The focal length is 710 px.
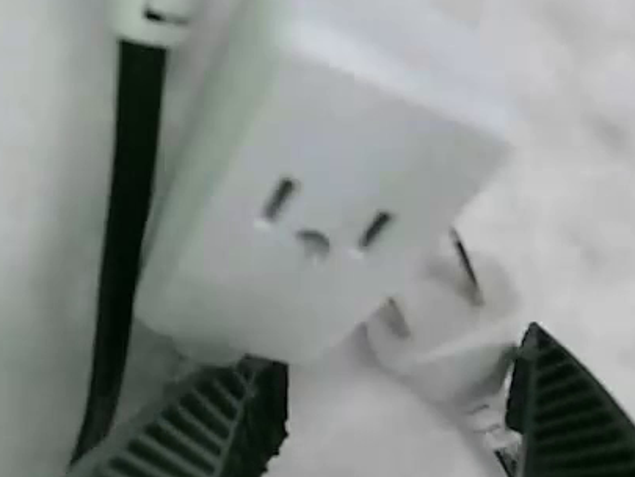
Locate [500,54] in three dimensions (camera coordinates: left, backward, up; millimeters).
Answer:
(-25, -97, 25)

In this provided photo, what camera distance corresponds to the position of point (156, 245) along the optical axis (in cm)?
9.2

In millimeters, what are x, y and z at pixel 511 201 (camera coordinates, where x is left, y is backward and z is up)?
(-31, -111, 6)

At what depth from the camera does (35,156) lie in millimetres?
93

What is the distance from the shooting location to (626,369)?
0.14 m

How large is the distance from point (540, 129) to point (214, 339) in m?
0.06

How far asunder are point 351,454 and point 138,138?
0.255 feet

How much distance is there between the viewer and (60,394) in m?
0.12

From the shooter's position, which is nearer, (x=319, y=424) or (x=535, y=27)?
(x=535, y=27)

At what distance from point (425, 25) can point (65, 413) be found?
0.08 meters

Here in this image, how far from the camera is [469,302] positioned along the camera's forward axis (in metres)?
0.12

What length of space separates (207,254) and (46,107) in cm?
2.8

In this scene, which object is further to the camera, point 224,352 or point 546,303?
point 546,303

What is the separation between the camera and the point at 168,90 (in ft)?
0.30

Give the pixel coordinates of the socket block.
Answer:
[330, 198]

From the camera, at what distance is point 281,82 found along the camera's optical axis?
0.243 feet

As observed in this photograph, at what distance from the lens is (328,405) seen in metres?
0.13

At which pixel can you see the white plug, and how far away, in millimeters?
[447, 333], 123 millimeters
